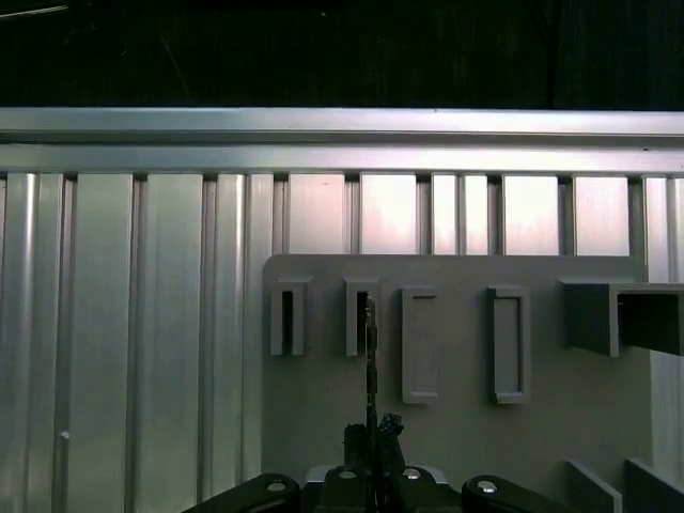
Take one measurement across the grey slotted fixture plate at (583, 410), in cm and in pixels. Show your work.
True size ≈ 20.6 cm
Edge pixels: (263, 375), (649, 378)
Size in pixels = √((649 − 263)² + (378 − 375)²) = 386 px
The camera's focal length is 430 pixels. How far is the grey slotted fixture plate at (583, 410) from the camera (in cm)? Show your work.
Distance from the camera = focal length × true size / size in pixels = 430 × 20.6 / 386 = 22.9 cm
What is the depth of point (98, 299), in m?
0.230
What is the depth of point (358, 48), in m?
1.041
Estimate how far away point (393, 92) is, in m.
1.035
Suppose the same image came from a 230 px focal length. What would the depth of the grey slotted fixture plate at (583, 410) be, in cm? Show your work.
Distance from the camera = focal length × true size / size in pixels = 230 × 20.6 / 386 = 12.3 cm
